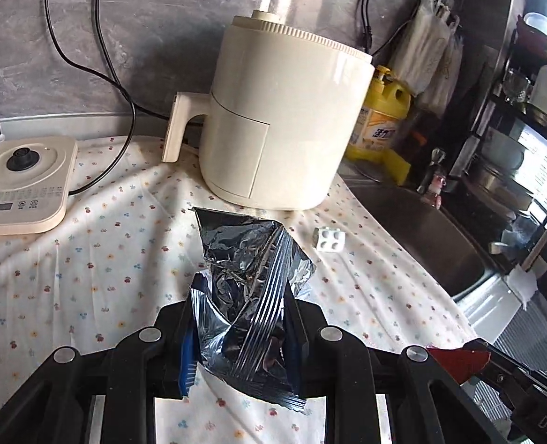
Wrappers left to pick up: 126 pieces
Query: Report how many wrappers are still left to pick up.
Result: 126 pieces
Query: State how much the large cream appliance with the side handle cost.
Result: The photo can't show what that appliance cost, so I can't tell.
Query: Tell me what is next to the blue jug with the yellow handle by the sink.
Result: The jug-like container by the sink is yellow all over, not blue, and it stands near the big cream appliance.
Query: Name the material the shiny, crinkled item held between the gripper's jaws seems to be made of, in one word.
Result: Plastic
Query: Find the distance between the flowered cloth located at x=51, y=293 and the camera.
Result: It's roughly 8.6 inches from the lens.
